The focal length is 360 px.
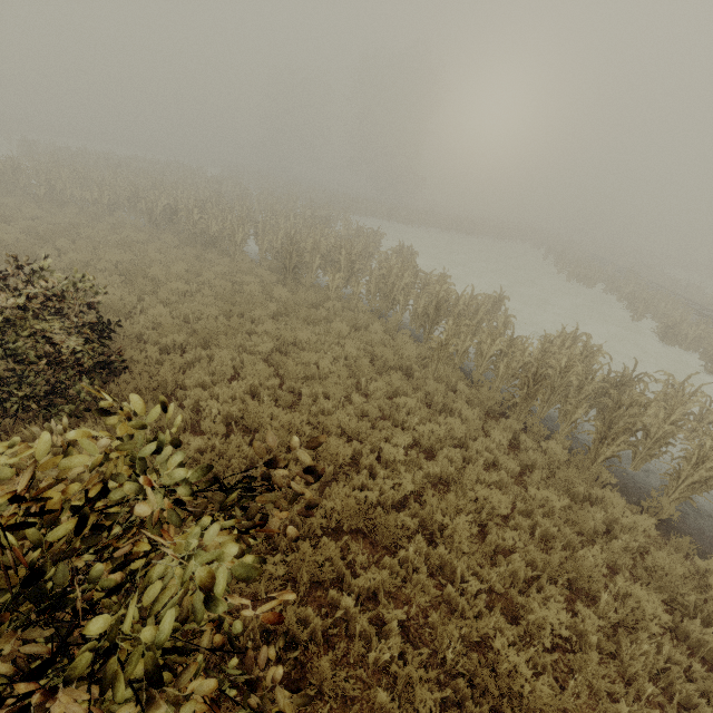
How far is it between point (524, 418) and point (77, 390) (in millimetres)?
8957

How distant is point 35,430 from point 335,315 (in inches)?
366

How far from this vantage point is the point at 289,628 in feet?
13.4

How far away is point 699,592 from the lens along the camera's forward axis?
519 centimetres

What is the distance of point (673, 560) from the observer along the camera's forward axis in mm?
5789

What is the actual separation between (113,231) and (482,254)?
93.6ft

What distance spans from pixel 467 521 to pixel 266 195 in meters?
30.5

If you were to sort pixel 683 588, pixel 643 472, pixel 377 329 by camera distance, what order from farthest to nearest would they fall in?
1. pixel 377 329
2. pixel 643 472
3. pixel 683 588

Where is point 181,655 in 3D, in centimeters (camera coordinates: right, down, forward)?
(-107, 183, 218)

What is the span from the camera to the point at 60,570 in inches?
70.6

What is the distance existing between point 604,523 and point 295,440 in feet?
22.1

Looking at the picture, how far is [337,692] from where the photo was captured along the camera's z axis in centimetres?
370

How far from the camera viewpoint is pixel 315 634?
4113mm

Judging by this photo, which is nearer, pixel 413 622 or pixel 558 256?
pixel 413 622

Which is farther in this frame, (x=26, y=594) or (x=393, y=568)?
(x=393, y=568)

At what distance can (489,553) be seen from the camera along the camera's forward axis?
5.52 m

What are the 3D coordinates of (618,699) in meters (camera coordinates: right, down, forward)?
(3.09, 4.04, 4.20)

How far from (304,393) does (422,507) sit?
351 cm

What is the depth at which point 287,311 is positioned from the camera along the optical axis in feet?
37.7

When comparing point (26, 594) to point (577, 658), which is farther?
point (577, 658)

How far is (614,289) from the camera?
2622 cm

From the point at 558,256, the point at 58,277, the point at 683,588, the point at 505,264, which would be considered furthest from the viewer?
the point at 558,256
